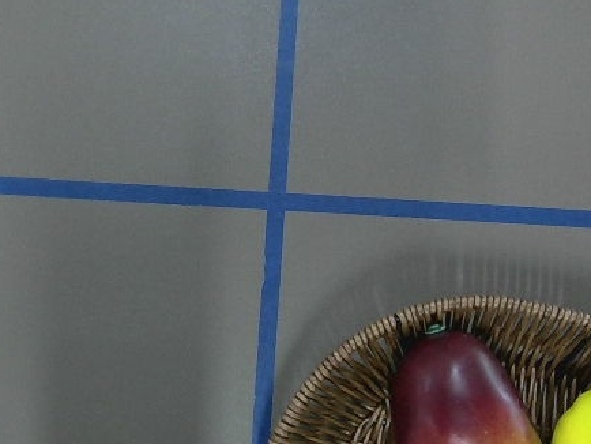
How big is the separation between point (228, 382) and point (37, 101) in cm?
19.0

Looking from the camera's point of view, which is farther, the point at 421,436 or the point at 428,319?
the point at 428,319

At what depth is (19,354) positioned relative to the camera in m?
0.35

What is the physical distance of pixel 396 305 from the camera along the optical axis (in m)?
0.35

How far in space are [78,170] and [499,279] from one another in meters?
0.24

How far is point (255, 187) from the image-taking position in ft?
1.17

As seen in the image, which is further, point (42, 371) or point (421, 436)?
point (42, 371)

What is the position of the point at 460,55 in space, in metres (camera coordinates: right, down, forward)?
(0.095, -0.096, 0.361)

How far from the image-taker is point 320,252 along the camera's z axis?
354 mm

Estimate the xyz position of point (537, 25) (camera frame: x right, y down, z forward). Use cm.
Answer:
(14.1, -11.4, 36.2)

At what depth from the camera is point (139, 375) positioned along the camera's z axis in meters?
0.35

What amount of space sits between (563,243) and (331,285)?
134 mm

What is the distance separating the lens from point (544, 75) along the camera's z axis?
0.36 metres

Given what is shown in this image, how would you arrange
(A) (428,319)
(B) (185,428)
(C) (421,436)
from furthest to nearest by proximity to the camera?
(B) (185,428), (A) (428,319), (C) (421,436)

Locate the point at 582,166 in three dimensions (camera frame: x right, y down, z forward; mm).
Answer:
(165, -32, 358)

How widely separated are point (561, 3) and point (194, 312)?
0.28m

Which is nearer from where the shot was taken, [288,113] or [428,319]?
[428,319]

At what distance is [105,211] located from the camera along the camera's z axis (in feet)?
1.16

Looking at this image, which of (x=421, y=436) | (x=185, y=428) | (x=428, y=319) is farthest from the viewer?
(x=185, y=428)

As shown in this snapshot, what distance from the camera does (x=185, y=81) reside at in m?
0.36

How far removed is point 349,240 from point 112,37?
0.579 ft

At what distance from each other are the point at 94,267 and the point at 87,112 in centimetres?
8.7

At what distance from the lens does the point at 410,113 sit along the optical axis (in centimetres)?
35.8
